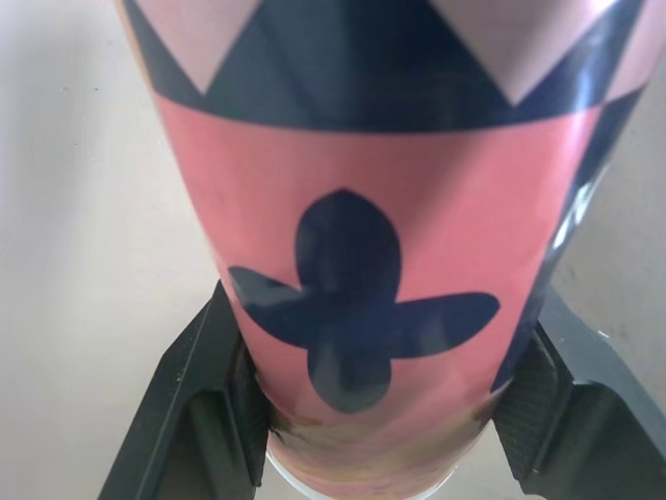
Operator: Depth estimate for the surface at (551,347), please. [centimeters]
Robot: 6.1 centimeters
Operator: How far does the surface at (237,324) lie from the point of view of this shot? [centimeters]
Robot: 6.5 centimeters
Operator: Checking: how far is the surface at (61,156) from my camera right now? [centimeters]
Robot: 14.8 centimeters
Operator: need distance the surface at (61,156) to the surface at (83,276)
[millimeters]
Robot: 49 millimeters
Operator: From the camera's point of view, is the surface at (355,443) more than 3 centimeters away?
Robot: yep
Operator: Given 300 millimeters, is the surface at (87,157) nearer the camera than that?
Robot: yep
